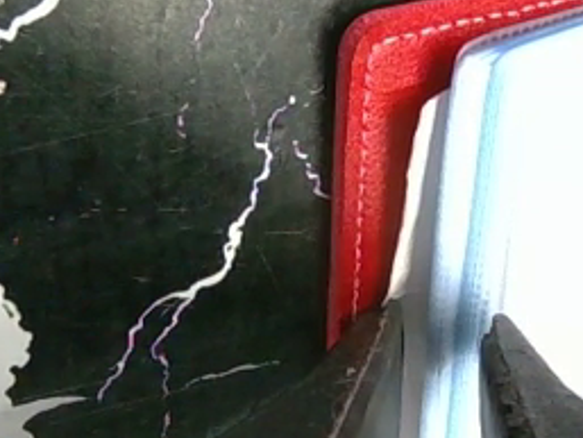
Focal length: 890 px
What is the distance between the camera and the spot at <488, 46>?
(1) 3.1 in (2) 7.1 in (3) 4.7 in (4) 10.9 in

3

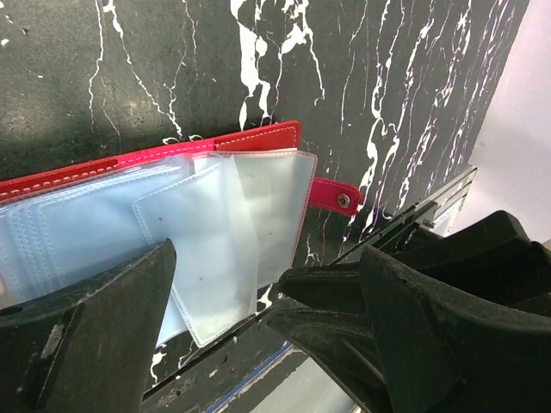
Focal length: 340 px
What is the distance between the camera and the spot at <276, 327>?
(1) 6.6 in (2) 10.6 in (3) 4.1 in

1

